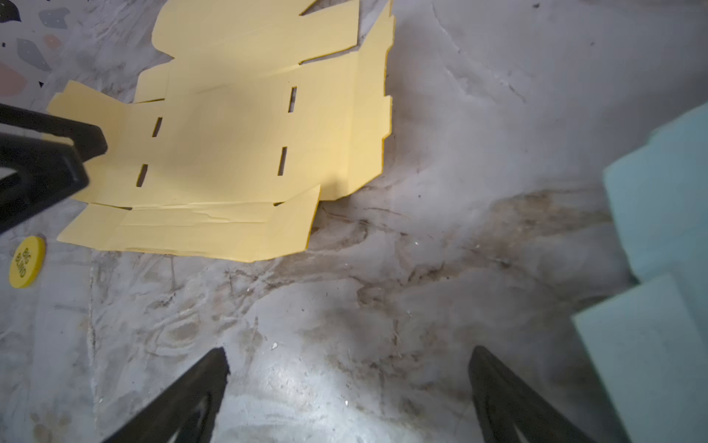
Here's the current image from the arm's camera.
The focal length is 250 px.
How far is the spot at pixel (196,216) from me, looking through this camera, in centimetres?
~18.4 centimetres
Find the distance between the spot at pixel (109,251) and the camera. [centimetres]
~21.6 centimetres
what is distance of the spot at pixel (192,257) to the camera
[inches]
~7.1 inches
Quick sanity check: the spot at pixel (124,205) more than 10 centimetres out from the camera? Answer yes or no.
yes
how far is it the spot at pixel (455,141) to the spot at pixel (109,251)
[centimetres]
~28.5 centimetres
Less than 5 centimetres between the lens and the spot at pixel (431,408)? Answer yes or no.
no
